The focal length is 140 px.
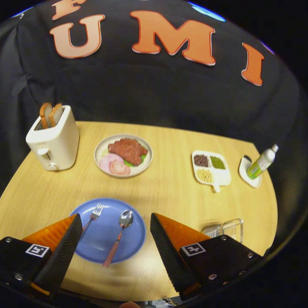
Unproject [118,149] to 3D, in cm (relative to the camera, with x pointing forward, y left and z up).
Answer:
(48.0, 12.4, 1.7)

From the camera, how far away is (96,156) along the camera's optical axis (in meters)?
0.445

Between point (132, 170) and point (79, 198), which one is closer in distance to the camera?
point (79, 198)

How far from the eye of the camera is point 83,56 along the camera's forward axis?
431mm

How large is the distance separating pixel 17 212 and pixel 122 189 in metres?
0.357

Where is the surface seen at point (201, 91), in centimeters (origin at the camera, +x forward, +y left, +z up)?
(55.5, -23.3, 31.6)

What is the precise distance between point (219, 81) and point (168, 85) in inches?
9.69

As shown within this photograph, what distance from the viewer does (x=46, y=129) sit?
302 mm

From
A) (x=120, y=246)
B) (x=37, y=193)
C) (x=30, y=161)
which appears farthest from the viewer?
(x=30, y=161)

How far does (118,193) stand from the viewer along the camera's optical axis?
377mm

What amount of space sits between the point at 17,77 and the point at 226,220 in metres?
1.243

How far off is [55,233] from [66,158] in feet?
1.160

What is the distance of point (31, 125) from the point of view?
636mm

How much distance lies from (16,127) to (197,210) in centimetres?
104.3

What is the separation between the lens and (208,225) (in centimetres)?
33.6

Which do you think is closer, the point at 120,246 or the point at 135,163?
the point at 120,246

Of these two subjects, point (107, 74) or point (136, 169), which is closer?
point (136, 169)

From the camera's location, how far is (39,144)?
0.916 feet

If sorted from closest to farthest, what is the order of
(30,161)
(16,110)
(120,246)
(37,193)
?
(120,246) → (37,193) → (30,161) → (16,110)

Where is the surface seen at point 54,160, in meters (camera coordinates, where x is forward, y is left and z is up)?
(0.345, 0.296, -0.023)

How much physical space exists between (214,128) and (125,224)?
677 mm

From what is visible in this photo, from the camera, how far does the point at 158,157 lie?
20.41 inches

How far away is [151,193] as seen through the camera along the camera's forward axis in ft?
1.307
